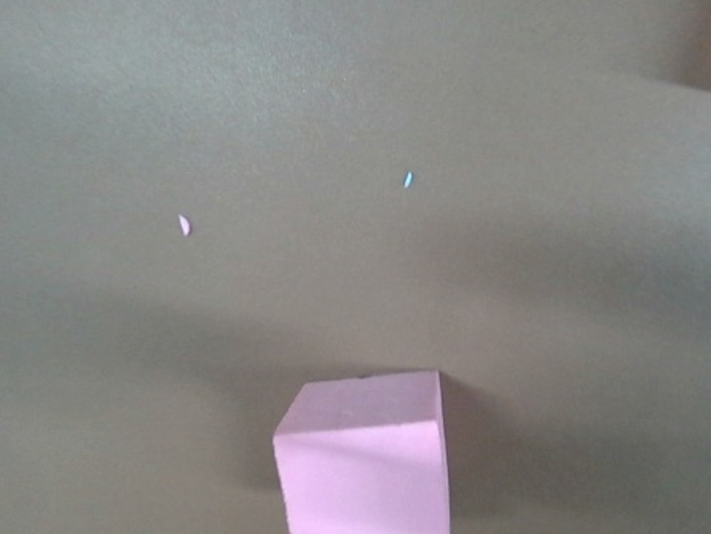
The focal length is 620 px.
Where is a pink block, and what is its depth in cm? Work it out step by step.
Pixel: (359, 443)
Edge pixels: (280, 478), (446, 466)
Size in pixels = sqrt((446 - 280)^2 + (478 - 466)^2) = 166 px
Physical size: about 6.3 cm
Distance from the camera = focal length * physical size / size in pixels = 620 * 6.3 / 166 = 23.5 cm
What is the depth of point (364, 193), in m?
0.263
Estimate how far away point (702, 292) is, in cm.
26.2
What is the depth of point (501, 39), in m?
0.242
